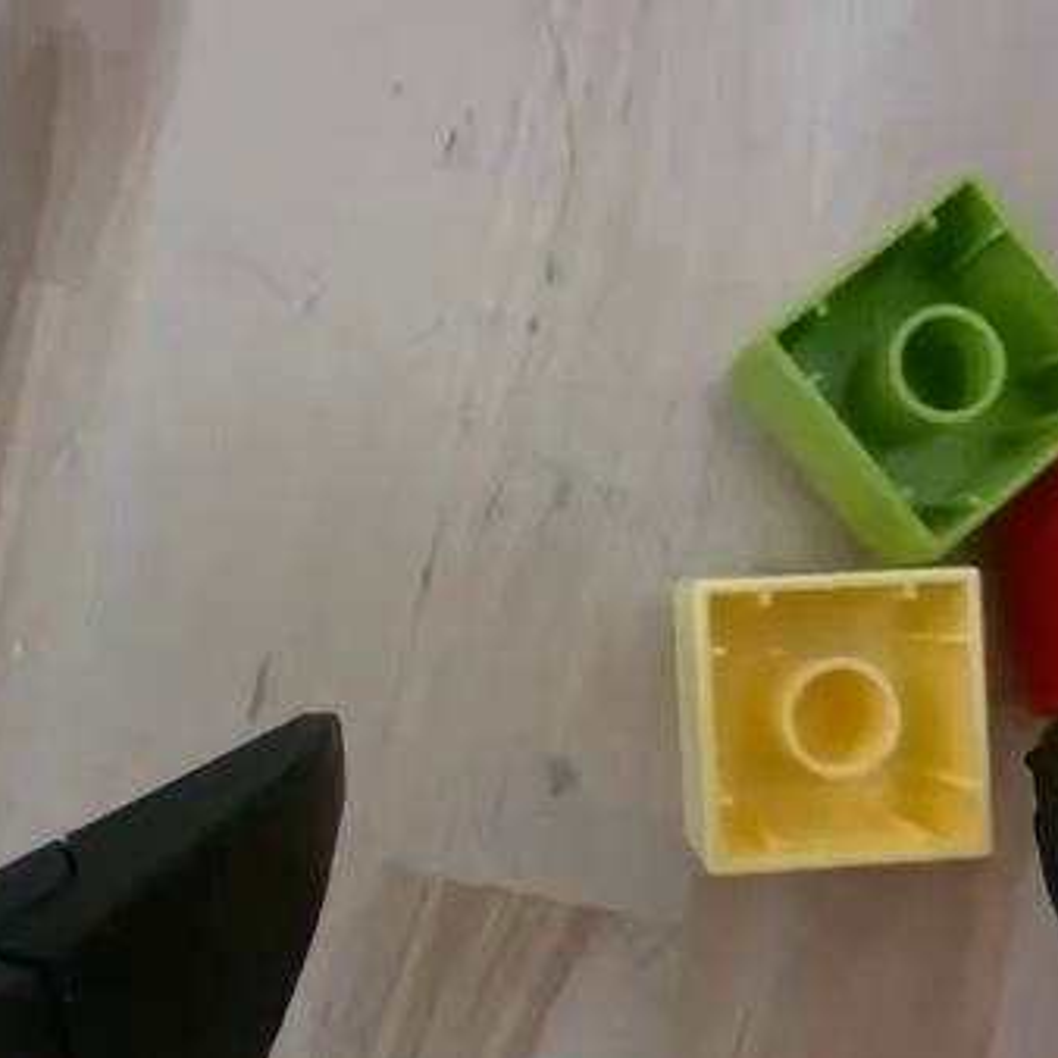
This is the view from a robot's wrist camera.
Suppose a robot drags the yellow block near x=827, y=658 a little to the right. Relative to the image, is that away from the centre or toward the centre?

away from the centre

In which direction, left or right, would the green block near x=934, y=377 travel across the frame if it were taken away from the middle?

right

Suppose the photo is turned upside down. Does the yellow block near x=827, y=658 end up nearer the top than the green block near x=934, y=377?

yes

